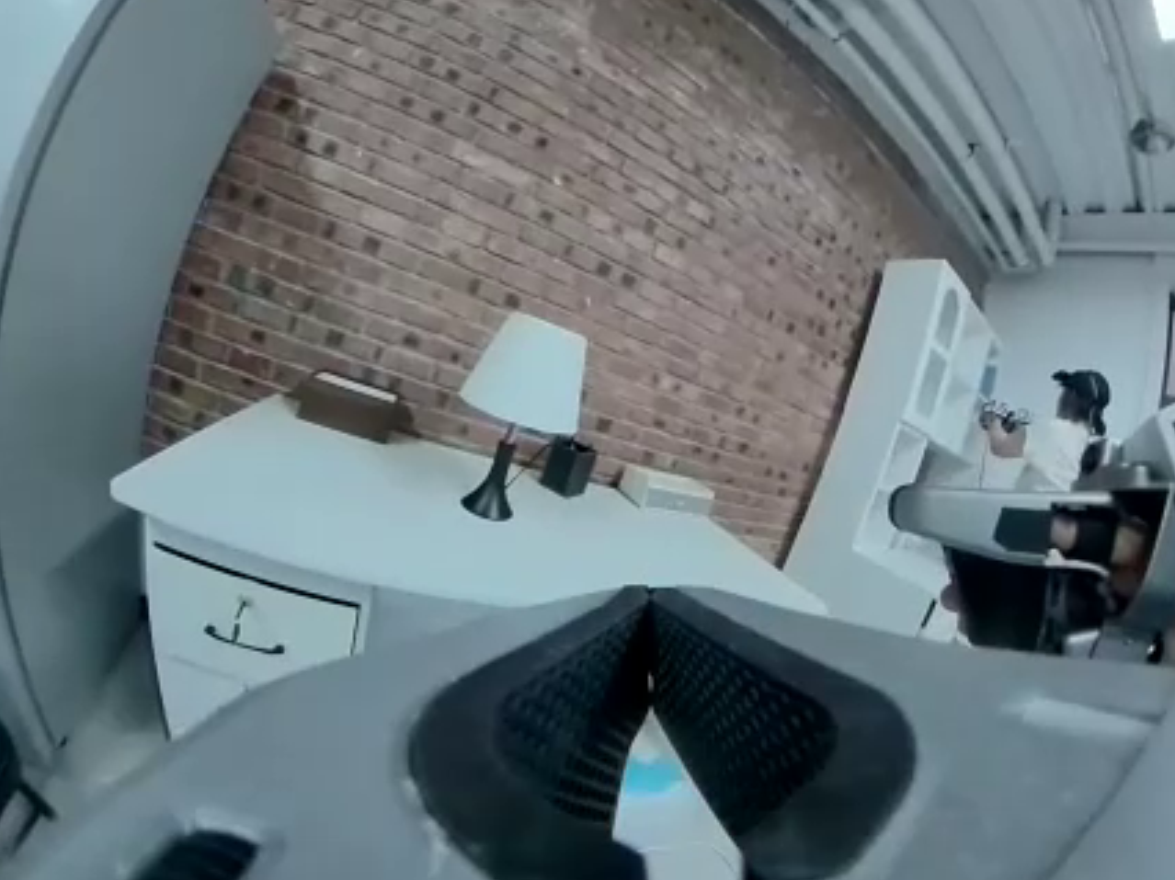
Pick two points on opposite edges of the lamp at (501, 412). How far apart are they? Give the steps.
Actual span ≈ 15.9 cm
Edge pixels: (461, 392), (547, 435)
Span in the image = sqrt((547 - 461)^2 + (435 - 392)^2) = 96 px
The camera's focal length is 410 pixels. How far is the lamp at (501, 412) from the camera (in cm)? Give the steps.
Depth = focal length * actual span / span in the image = 410 * 15.9 / 96 = 67.9 cm
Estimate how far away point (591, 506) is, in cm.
97.4
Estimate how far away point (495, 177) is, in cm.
93.5
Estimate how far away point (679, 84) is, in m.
1.104
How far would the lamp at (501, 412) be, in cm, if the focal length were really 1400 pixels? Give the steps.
Depth = focal length * actual span / span in the image = 1400 * 15.9 / 96 = 231.9 cm
